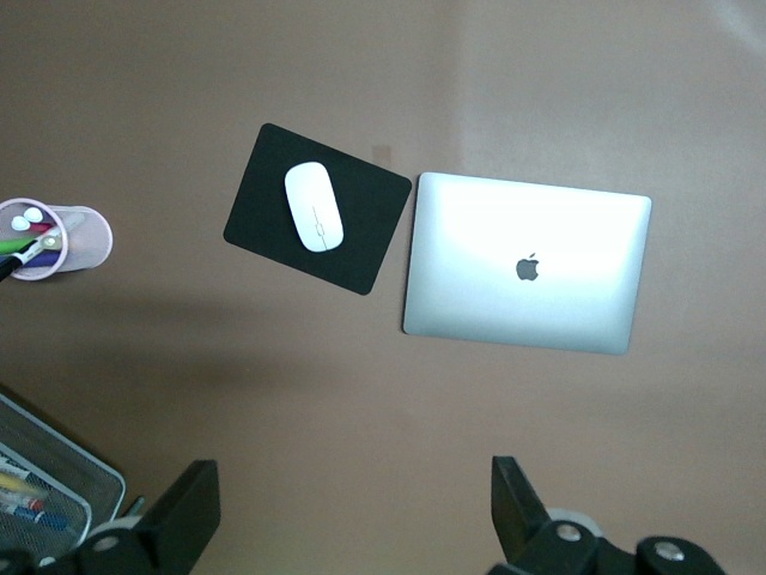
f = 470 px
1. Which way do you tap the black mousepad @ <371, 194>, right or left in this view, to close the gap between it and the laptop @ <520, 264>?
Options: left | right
right
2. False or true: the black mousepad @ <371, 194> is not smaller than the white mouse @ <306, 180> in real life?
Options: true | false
true
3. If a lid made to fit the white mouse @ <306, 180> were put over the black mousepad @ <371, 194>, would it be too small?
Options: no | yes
yes
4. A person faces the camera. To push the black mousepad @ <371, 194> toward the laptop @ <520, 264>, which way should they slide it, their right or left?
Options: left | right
left
